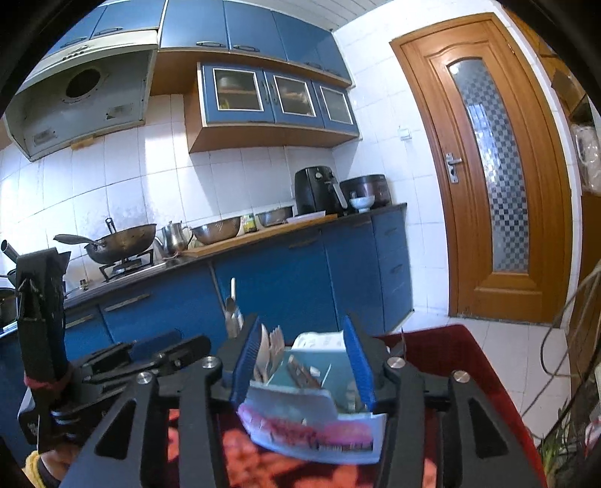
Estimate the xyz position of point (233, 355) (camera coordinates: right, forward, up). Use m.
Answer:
(-0.028, 0.087, -0.040)

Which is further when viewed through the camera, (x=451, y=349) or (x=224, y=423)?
(x=451, y=349)

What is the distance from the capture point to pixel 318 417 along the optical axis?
0.18m

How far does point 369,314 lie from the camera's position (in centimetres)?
120.4

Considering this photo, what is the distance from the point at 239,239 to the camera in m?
0.72

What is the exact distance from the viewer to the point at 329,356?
236 millimetres

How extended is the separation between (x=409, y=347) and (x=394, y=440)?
0.41m

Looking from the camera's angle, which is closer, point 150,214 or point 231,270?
point 231,270

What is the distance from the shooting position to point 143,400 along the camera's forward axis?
0.06m

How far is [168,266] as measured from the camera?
0.59 meters

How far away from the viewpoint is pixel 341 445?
0.617 ft

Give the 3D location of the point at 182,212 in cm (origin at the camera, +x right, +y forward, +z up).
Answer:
(-61.2, 105.6, 24.8)

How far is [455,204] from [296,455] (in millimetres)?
1435

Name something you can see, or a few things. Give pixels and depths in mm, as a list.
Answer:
- caddy (311, 417): 184 mm
- wok (116, 240): 575 mm

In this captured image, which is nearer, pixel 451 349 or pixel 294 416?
pixel 294 416

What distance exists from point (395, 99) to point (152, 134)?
1500 millimetres

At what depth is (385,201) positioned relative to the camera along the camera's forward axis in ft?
4.49

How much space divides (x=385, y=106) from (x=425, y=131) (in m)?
0.33
